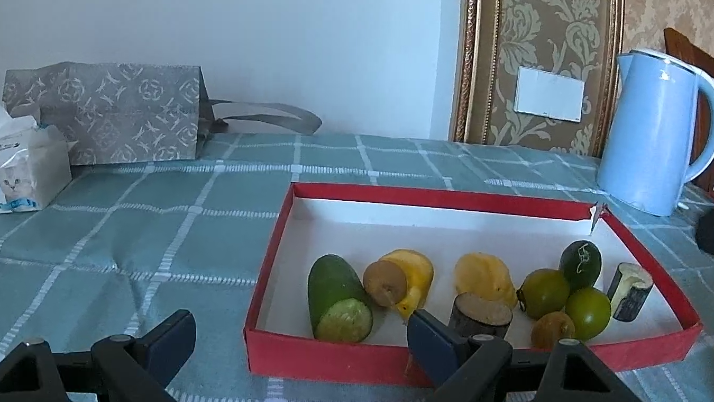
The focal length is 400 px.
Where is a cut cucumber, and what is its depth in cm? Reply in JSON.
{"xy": [339, 306], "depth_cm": 20.4}
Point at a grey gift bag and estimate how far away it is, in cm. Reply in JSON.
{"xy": [122, 113], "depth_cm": 44.9}
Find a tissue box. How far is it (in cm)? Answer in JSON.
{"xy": [16, 172], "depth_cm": 32.9}
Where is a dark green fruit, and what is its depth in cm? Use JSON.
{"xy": [580, 264], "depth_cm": 21.3}
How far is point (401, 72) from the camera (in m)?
0.728
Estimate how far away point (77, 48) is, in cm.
68.1
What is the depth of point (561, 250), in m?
0.310
